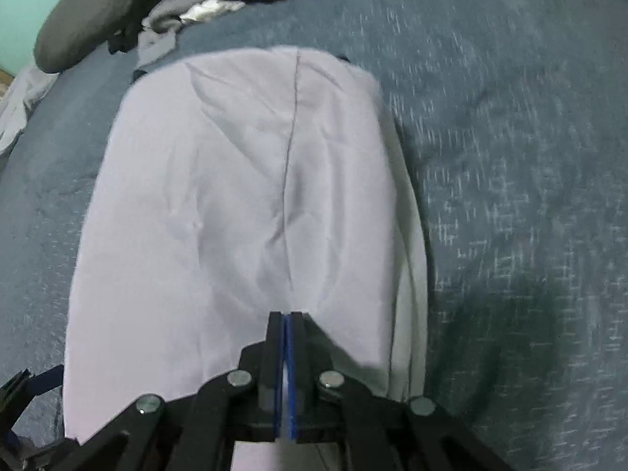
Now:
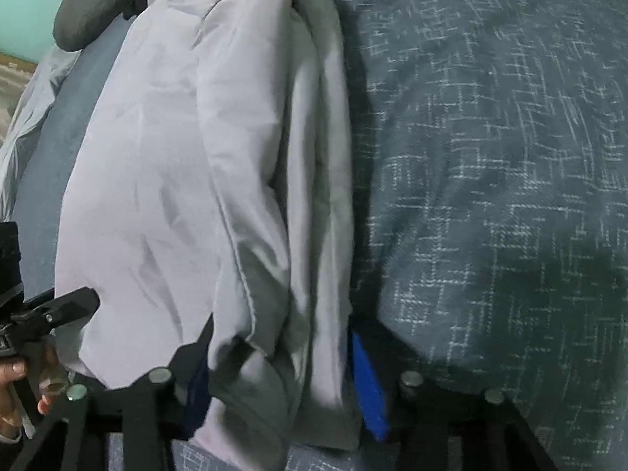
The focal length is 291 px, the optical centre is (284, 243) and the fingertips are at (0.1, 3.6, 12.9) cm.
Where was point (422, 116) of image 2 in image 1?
[481, 330]
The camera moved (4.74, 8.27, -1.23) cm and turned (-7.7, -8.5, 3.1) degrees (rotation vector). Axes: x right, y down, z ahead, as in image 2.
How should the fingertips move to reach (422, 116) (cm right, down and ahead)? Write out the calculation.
Same point in image 1: (481, 330)
Lens distortion: too large to triangulate
Depth ≈ 11.5 cm
Right of the camera ≈ 6.4 cm
Down from the camera ≈ -5.9 cm
Offset = (right, down, depth) - fingertips = (6.4, -5.9, 11.5) - (0.1, 3.6, 12.9) = (6.3, -9.5, -1.4) cm
Is that point where the fingertips would close? no
